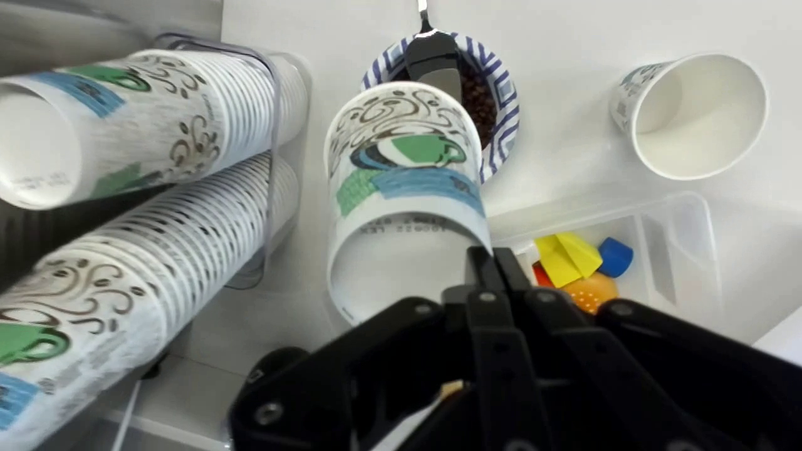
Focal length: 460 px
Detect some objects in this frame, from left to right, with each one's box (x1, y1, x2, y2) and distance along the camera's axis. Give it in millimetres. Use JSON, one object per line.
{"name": "clear plastic container", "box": [154, 33, 312, 289], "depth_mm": 420}
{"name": "striped paper bowl", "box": [360, 33, 519, 183], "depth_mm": 411}
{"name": "black spoon", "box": [404, 0, 462, 103], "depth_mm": 397}
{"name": "clear plastic container", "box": [489, 192, 724, 332], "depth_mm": 479}
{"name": "yellow plastic toy", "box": [535, 232, 603, 288], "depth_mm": 461}
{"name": "blue plastic toy", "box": [598, 237, 633, 278], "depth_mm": 463}

